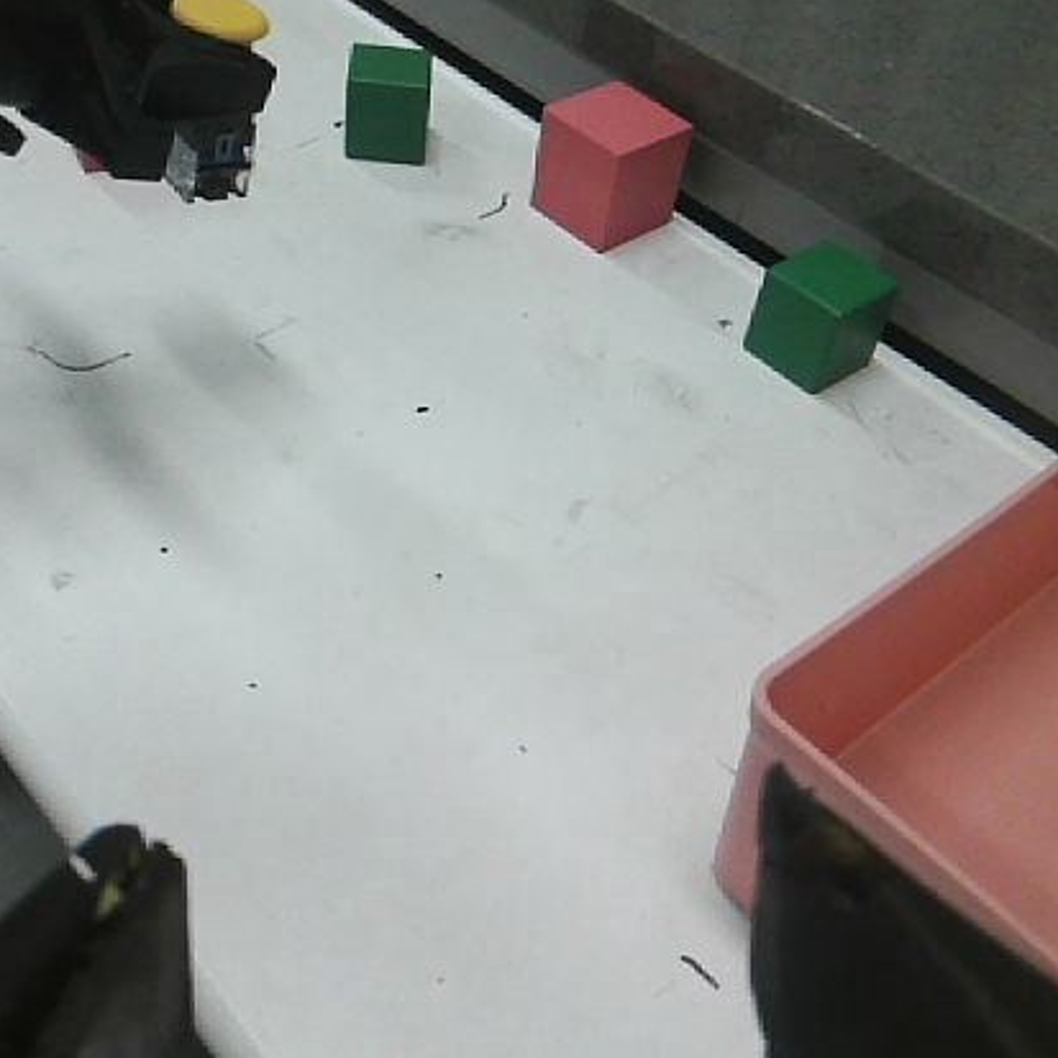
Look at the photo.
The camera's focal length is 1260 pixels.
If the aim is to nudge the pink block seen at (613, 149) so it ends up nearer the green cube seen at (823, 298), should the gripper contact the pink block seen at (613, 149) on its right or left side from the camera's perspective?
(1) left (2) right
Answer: 1
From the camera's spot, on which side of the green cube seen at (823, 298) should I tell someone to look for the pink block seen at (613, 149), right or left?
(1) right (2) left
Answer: 2
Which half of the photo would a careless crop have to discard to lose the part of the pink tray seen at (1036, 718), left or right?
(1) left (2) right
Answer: 2
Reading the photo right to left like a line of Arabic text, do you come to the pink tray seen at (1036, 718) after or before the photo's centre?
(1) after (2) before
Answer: 2
